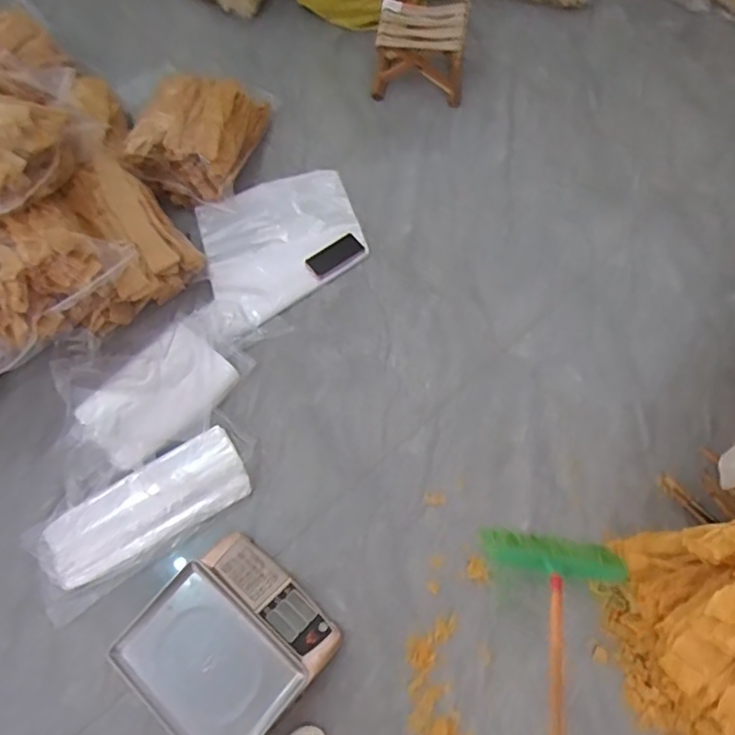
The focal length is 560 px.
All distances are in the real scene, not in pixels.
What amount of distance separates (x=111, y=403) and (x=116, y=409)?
0.054 m

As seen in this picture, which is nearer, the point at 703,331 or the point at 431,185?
the point at 703,331

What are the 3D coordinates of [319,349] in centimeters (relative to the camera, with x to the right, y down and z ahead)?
(-12.2, -4.5, 141.8)

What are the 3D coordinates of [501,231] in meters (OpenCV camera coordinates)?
(0.362, -0.367, 1.512)

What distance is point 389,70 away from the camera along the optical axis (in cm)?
169.4

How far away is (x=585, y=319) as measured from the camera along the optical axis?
1.400 meters

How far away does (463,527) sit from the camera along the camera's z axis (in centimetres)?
124.3

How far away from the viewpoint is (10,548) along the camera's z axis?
1224 mm

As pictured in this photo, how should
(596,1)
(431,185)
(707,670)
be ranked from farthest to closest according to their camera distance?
(596,1) → (431,185) → (707,670)

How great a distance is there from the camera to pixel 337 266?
1.484 metres

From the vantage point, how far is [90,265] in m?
1.227

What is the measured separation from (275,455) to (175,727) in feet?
1.821

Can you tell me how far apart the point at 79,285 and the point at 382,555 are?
88.4 centimetres

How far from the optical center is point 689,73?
1.715 metres

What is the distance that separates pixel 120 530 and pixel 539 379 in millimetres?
1023

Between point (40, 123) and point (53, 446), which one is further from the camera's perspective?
point (53, 446)

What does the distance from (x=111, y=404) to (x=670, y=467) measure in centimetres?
129.8

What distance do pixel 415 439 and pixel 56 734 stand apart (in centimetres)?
95.1

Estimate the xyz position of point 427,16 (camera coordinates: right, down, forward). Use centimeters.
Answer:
(16.8, -99.0, 158.3)

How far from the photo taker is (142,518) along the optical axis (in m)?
1.249

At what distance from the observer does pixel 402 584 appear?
1205 mm

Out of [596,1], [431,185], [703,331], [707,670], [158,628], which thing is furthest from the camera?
[596,1]
